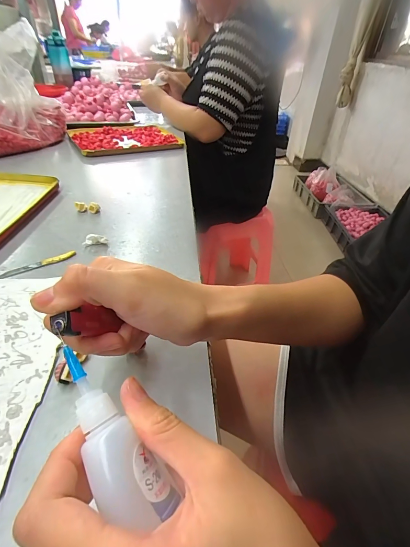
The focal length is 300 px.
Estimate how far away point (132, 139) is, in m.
0.75
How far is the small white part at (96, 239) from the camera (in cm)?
35.8
